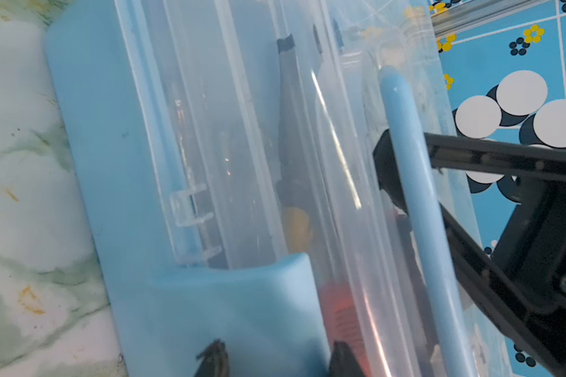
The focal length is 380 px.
**Estimate the left/right move needed to align the gripper with the blue handle @ 406,130.**
right 39 mm

**Relative to the claw's center line in the wrist camera, how far up or down is the blue handle @ 406,130?**
up 41 mm

**How far does the arm still need to advance before the fingertips are even with the blue handle @ 406,130?**
39 mm

